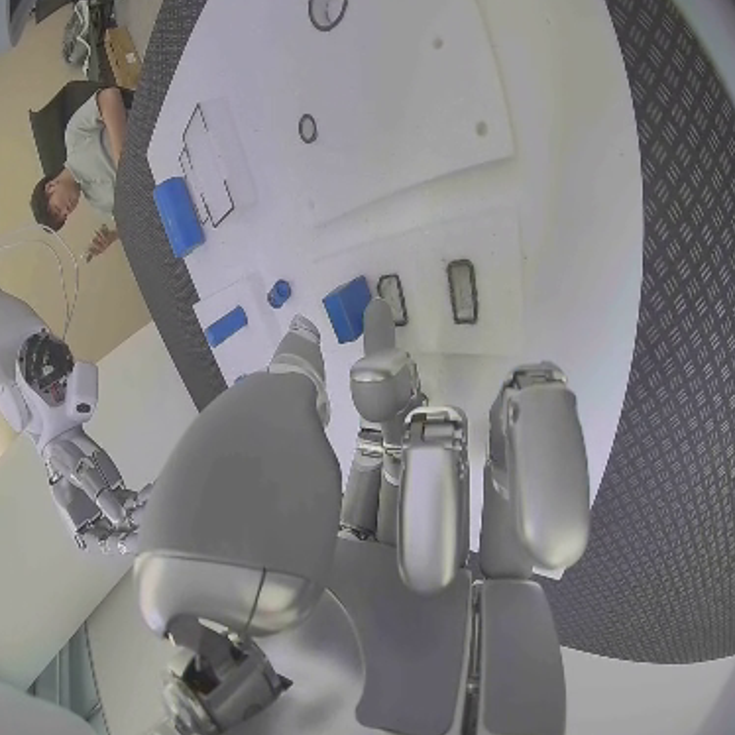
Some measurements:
**Is point (411, 128) at less than 20 cm from the camera?**
yes

**Could you check which is nearer to the camera, point (260, 101) or point (252, 260)? Tell me briefly.**
I'd say point (260, 101).

**Between point (549, 223) and point (252, 260), how far is it? Tell me briefly.**
Estimated: 19.2 cm.

**Give the depth of point (541, 240) relative to the camera. Tell me briefly.**
I'd say 8.9 cm.

**I want to know how far point (541, 240) is from point (425, 362). Tell me briefly.**
Looks like 7.7 cm.

**Measured from the camera, is point (549, 223) farther than point (122, 333)?**
no

**Work out how far point (425, 362) is from the camera's viewpoint. Tell me briefly.**
It's roughly 14.5 cm from the lens.

